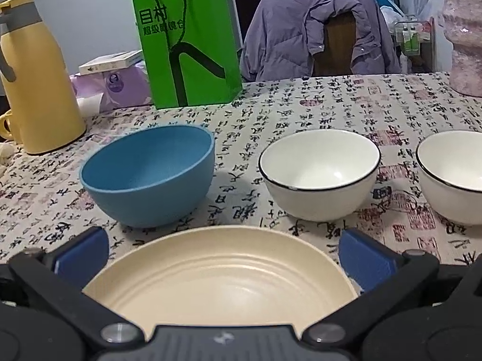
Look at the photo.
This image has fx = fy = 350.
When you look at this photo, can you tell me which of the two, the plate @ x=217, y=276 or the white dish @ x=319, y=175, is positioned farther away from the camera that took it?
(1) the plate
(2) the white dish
2
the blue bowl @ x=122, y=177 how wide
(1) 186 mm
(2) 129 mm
2
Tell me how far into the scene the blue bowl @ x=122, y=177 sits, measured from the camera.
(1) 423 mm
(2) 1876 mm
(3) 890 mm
1
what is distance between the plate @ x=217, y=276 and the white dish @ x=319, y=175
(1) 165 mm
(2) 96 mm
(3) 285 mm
1
